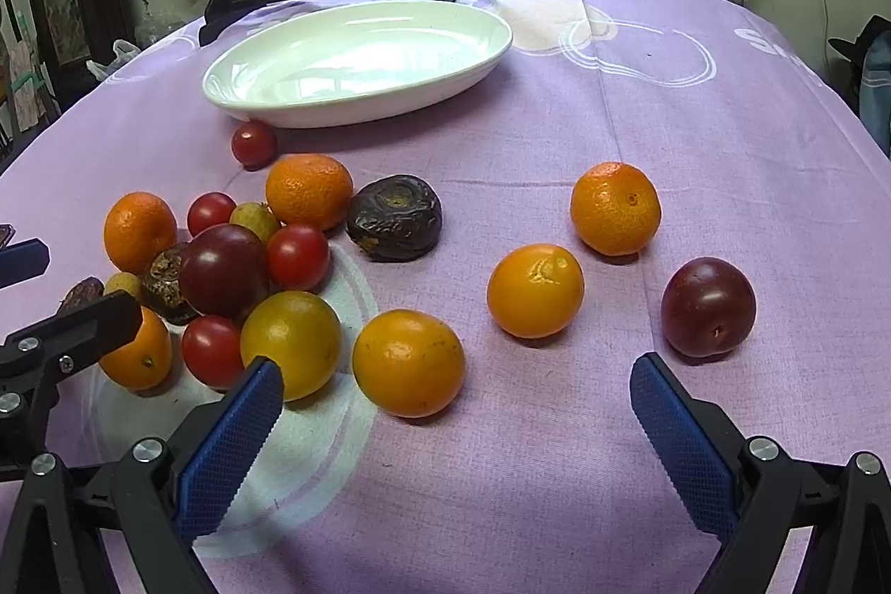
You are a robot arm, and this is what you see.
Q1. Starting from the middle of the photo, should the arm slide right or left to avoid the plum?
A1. Left.

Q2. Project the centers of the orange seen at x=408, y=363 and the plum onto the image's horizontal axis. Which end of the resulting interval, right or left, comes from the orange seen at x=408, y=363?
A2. Left.

